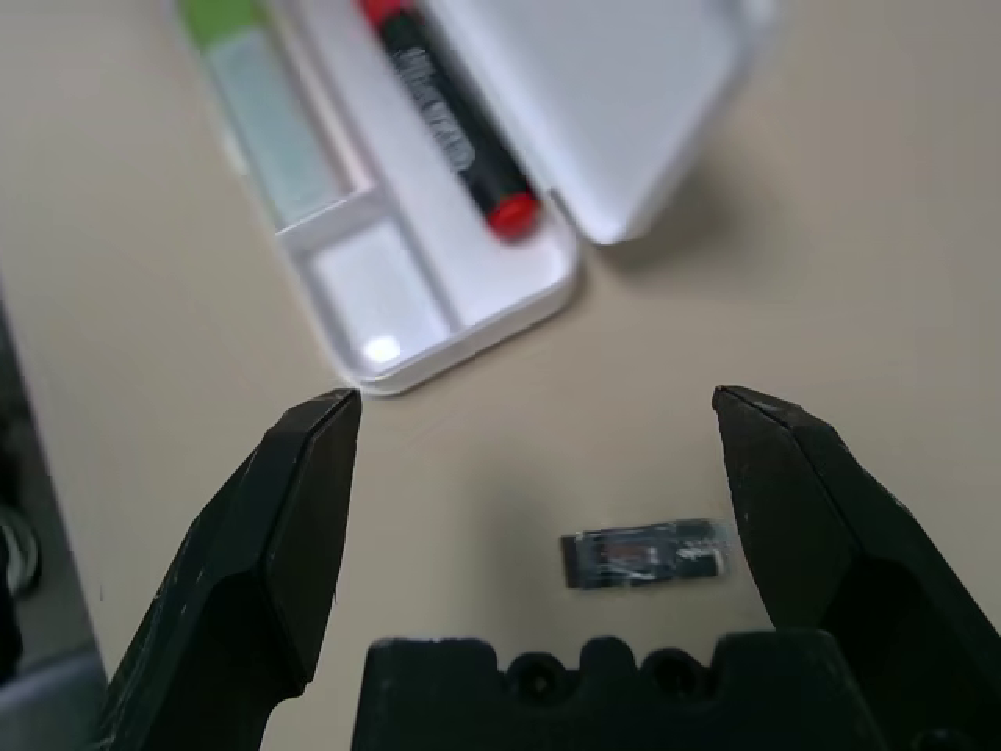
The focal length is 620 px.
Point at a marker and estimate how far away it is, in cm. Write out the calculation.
Pixel: (480, 163)
Endpoints: (428, 126), (470, 99)
Apparent size = sqrt((470 - 428)**2 + (126 - 99)**2) = 50 px
True size ~ 1.7 cm
Distance from the camera = focal length * true size / apparent size = 620 * 1.7 / 50 = 21.1 cm
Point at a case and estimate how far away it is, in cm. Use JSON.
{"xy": [602, 93], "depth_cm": 17.0}
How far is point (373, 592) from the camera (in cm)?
18.2
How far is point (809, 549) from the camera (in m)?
0.088
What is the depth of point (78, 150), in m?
0.229
